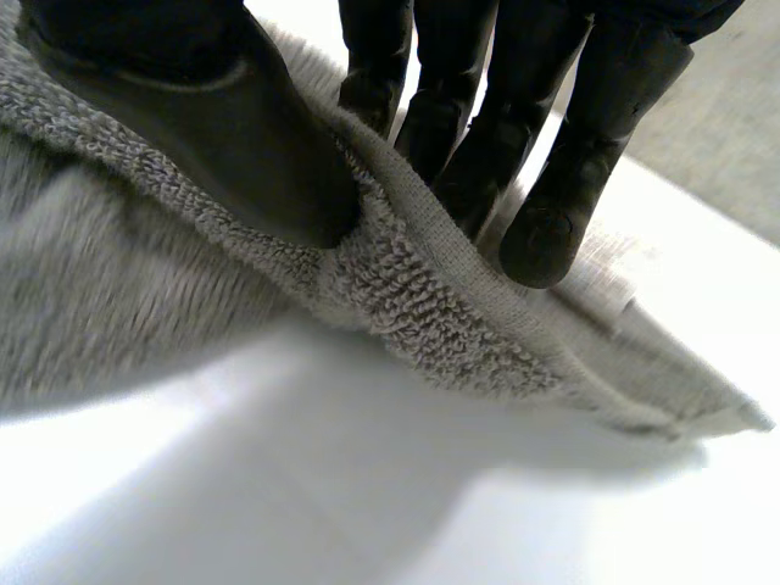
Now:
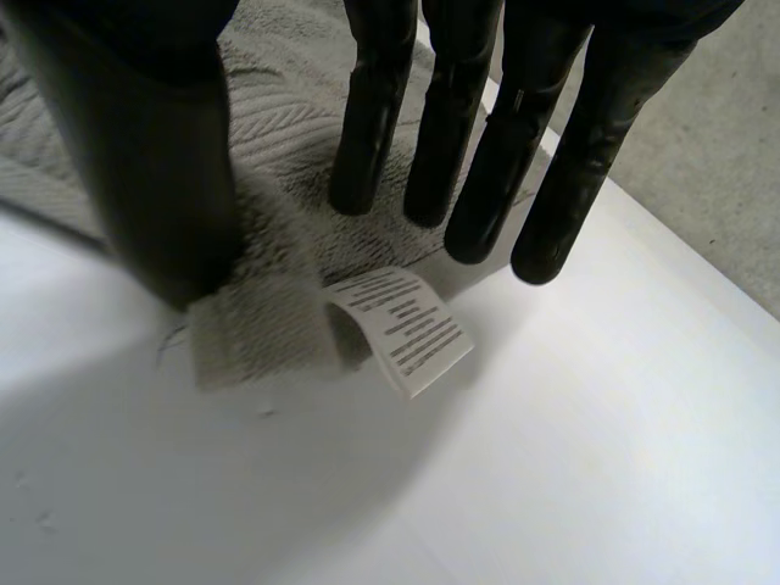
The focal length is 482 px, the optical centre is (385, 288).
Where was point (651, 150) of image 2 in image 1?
[711, 147]
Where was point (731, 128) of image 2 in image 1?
out of view
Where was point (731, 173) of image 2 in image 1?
out of view
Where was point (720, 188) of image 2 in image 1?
out of view
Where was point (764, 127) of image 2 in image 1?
out of view
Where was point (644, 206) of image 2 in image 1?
[710, 206]
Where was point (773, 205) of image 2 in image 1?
out of view
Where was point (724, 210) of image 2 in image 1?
out of view
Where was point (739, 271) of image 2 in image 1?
out of view
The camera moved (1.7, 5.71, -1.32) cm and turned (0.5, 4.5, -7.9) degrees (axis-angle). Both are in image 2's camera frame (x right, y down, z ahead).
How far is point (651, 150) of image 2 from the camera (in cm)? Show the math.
In image 1: (711, 147)
Lens distortion: small
Without the rotation = (711, 147) rotated by (-0.5, -4.5, 7.9) degrees = (673, 200)
Shift in y = 200 − 150 = 50 px
Pixels from centre = 200 − 288 = -88 px
Depth = (focal length × move down − pixels from centre × move ahead) ÷ shift = (482 × 5.71 − (-88) × (-1.32)) ÷ 50 = (2752.22 − 116.16) ÷ 50 = 2636.06 ÷ 50 = 52.7 cm
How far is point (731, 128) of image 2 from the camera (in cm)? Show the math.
In image 1: out of view, so can't triangulate
Depth ≈ 48.3 cm
